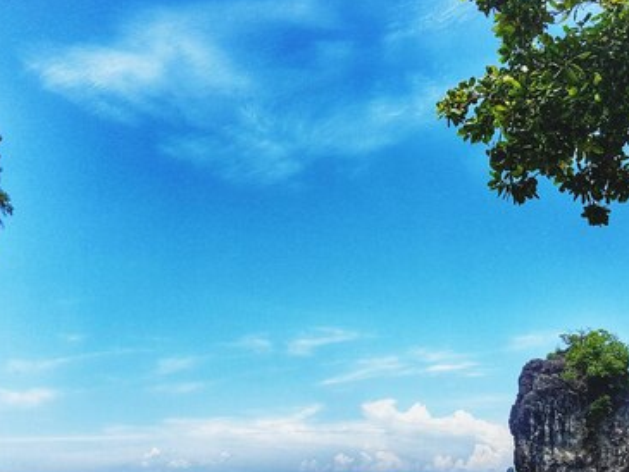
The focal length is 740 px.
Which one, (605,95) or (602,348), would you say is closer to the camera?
(605,95)

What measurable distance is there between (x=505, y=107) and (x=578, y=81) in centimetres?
72

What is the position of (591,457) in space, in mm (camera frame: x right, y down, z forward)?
(24255, 19349, 63270)

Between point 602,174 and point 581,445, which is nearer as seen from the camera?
point 602,174

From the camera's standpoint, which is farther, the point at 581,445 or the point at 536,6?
the point at 581,445

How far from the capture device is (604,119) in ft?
22.6

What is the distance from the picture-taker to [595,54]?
654 centimetres

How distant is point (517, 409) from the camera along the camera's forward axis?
70.3m

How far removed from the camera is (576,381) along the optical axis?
6511 cm

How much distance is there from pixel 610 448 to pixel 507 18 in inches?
2527

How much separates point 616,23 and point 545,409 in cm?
6454

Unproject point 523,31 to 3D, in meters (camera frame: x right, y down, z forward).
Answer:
(2.01, -1.97, 7.05)

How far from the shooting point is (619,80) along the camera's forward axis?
21.5ft

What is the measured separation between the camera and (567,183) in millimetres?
7455

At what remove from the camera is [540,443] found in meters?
66.0

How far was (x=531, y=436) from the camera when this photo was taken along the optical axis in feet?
219

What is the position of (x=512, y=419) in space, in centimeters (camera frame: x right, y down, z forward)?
(1942, 1796, 7134)

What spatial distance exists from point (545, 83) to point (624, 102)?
73 centimetres

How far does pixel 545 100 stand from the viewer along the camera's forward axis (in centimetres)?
678

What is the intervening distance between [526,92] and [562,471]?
212 ft

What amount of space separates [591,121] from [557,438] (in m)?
64.1
